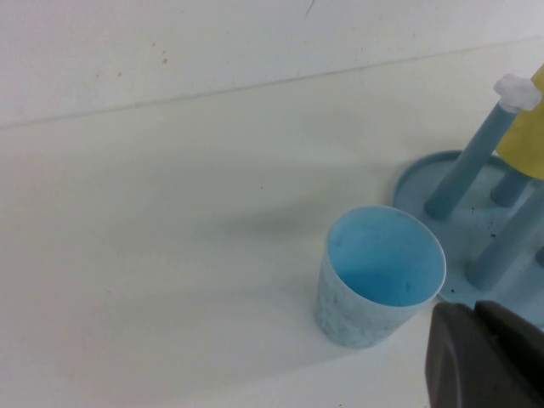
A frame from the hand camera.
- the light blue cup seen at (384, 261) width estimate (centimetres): 7.6
